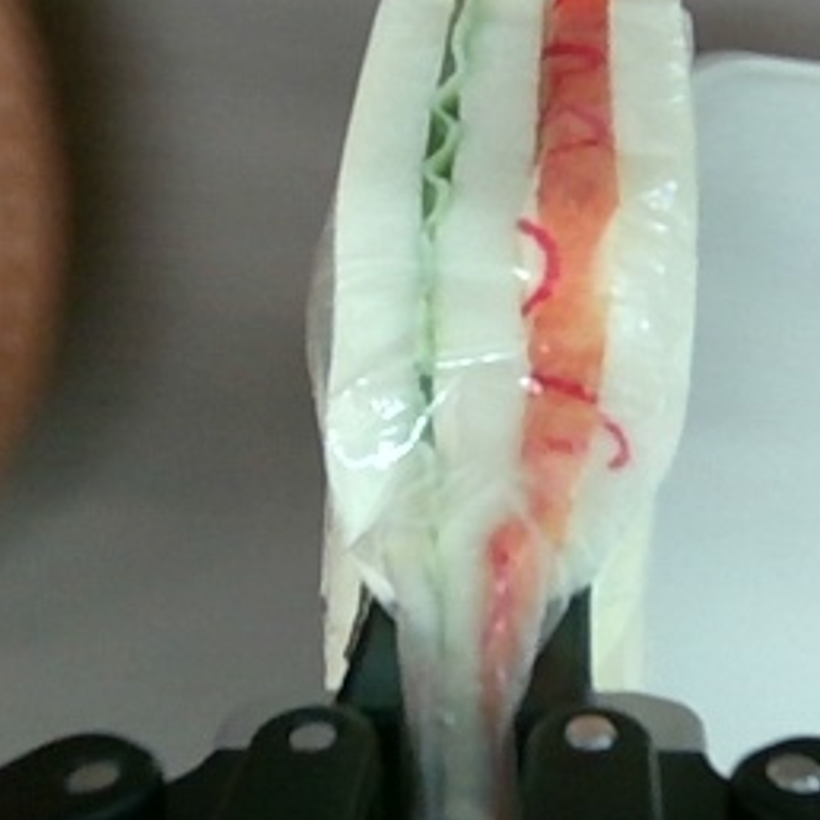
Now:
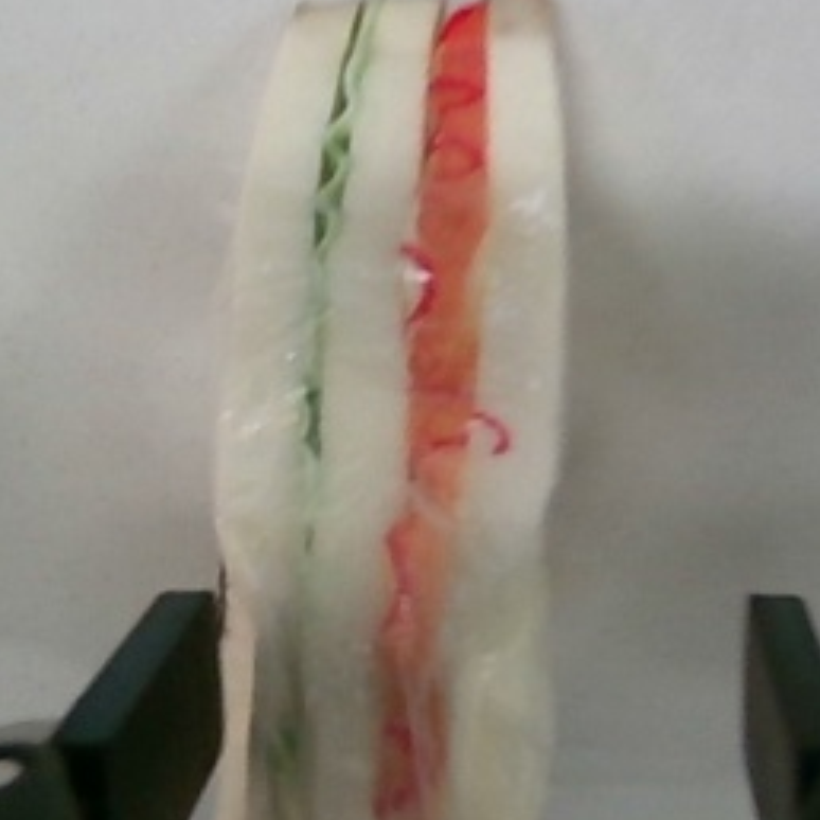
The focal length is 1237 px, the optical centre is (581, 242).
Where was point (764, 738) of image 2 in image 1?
on the gripper
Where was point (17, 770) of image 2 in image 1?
on the gripper
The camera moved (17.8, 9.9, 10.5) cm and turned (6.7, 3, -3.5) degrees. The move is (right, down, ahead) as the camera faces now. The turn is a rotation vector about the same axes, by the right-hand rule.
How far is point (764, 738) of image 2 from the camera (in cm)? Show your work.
Match in image 1: it moves with the camera, so can't triangulate
Estimated depth ≈ 13.8 cm
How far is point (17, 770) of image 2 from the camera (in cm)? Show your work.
Match in image 1: it moves with the camera, so can't triangulate
Estimated depth ≈ 11.1 cm
